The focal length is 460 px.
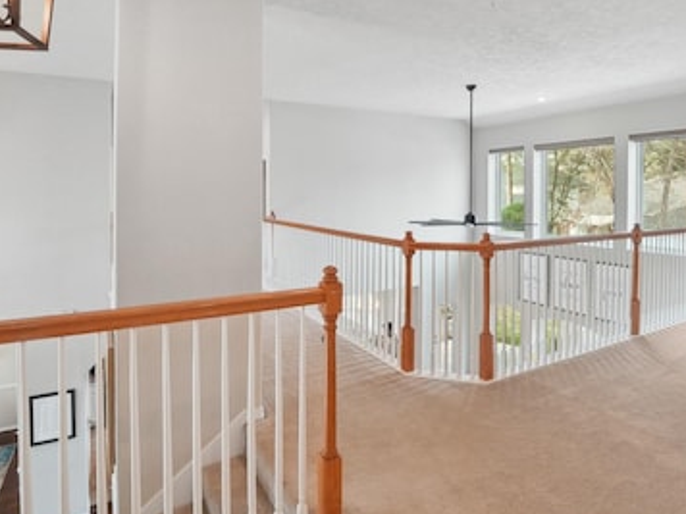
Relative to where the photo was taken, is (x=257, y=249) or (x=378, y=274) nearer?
(x=257, y=249)

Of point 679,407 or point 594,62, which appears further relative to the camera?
point 594,62

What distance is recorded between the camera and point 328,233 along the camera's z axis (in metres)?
4.43

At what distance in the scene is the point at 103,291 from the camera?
589 centimetres

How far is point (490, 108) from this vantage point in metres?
7.23

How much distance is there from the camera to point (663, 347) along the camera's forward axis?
4.19m

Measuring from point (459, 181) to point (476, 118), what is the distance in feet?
3.88

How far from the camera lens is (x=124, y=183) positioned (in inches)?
86.4

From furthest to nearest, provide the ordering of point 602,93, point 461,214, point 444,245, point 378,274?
point 461,214 > point 602,93 > point 378,274 > point 444,245

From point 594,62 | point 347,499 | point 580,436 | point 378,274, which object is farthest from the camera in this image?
point 594,62

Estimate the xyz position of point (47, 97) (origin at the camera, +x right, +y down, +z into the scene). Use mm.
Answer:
(-3605, -1973, 5387)

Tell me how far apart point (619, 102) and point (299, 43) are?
4.76 metres

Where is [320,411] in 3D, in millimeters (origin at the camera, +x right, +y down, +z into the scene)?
(-144, 925, 2997)

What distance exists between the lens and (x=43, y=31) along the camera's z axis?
1718mm

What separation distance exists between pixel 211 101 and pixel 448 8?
208 centimetres

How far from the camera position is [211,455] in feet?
8.40

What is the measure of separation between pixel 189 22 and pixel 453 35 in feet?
8.38

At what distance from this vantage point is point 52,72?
5.25 metres

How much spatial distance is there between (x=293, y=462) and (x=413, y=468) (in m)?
0.60

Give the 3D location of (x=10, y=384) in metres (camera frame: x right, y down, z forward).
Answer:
(-4.37, 1.61, 6.23)

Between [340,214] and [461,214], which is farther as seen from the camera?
[461,214]

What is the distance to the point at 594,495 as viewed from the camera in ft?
7.39

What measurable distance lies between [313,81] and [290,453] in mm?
4317
